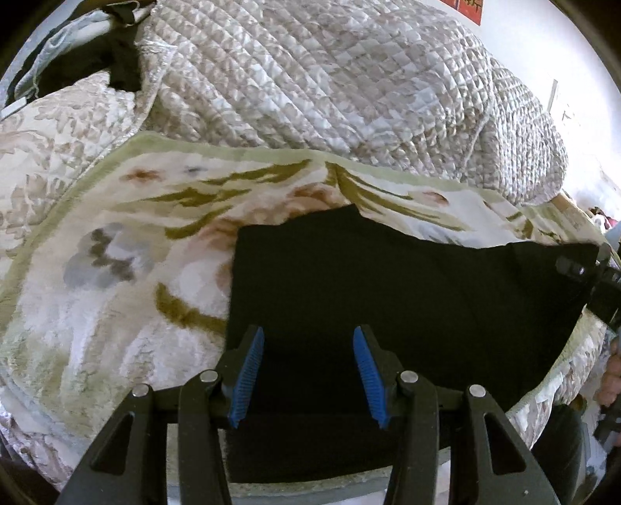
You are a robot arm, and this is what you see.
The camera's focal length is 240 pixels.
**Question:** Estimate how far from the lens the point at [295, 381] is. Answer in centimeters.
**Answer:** 11.9 cm

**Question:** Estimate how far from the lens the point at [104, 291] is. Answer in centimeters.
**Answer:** 12.8 cm

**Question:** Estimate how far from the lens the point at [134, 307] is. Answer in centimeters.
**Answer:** 13.2 cm

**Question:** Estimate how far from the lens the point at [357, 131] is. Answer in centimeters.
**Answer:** 45.8 cm

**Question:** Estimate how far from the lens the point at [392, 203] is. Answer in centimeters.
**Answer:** 34.9 cm

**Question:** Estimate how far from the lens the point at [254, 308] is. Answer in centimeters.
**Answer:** 14.9 cm

